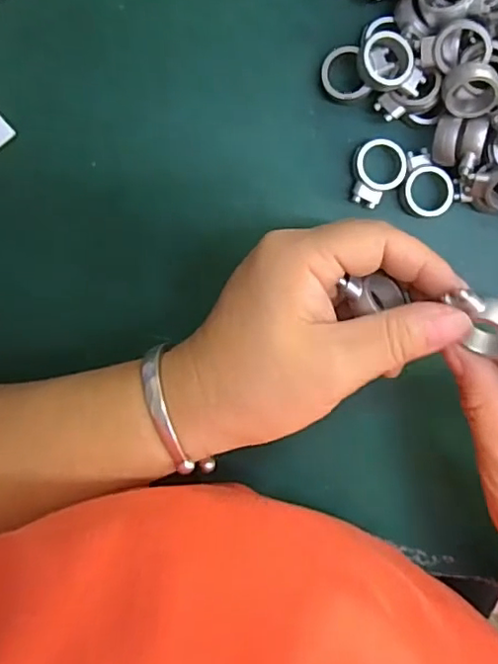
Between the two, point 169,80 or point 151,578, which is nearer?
point 151,578

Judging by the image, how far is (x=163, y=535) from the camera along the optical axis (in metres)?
0.192

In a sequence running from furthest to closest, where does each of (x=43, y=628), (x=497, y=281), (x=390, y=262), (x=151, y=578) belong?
1. (x=497, y=281)
2. (x=390, y=262)
3. (x=151, y=578)
4. (x=43, y=628)

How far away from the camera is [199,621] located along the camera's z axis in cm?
17.2

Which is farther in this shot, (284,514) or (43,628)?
(284,514)

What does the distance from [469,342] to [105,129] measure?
18.8cm

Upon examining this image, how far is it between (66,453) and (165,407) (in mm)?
36

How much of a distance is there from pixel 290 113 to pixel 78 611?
21.9 cm

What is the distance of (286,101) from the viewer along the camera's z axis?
0.903ft

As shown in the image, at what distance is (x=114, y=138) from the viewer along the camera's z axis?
0.270 meters

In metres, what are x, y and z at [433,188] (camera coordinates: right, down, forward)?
(0.093, -0.073, 0.281)

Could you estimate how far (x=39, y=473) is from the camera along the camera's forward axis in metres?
0.220

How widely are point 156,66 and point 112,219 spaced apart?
0.075 meters

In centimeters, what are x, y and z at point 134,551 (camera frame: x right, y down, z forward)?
(-3.1, 6.0, 18.1)

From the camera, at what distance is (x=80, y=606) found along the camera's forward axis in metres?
0.158

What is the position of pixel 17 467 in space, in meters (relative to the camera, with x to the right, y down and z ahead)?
(-0.078, 0.044, 0.221)

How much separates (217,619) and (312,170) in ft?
0.631

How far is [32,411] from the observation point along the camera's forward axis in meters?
0.228

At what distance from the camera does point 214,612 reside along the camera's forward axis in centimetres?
17.7

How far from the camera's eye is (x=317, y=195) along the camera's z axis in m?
0.281

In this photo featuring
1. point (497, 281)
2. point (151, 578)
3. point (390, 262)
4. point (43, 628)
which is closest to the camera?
point (43, 628)

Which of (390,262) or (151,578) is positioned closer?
(151,578)
